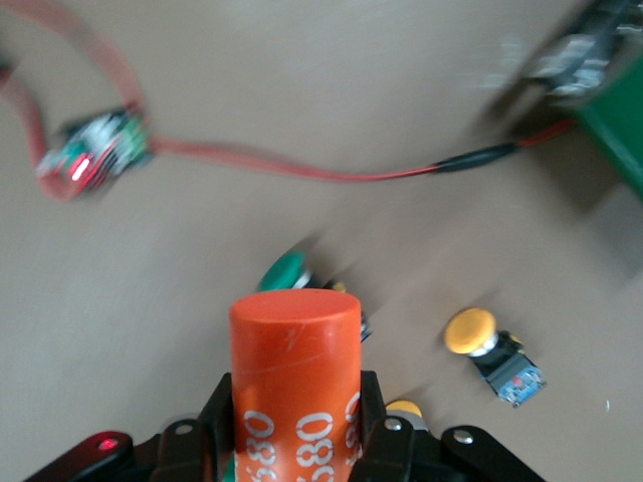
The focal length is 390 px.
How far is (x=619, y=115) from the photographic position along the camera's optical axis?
20.5cm

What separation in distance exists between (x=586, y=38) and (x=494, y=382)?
22.7cm

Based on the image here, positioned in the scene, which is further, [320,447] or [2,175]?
[2,175]

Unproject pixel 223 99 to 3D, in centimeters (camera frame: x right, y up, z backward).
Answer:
(-6.5, 9.3, -24.9)

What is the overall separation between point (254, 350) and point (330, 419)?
1.27 inches

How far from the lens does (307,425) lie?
120 millimetres

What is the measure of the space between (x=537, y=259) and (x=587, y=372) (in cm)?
11.8

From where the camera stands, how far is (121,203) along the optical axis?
0.852 feet

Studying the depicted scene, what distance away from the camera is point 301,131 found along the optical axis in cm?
25.8

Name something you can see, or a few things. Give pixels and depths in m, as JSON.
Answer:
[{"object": "orange cylinder", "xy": [296, 341], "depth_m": 0.117}]

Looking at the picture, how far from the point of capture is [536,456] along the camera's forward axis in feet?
1.14

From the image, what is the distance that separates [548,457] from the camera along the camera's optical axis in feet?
1.14

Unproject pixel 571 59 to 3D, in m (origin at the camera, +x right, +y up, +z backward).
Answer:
(0.126, 0.095, -0.198)

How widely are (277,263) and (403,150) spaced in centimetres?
11.7

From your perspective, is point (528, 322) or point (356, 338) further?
point (528, 322)

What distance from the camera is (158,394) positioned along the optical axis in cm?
29.8

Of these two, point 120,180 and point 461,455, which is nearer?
point 461,455

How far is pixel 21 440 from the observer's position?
0.979ft
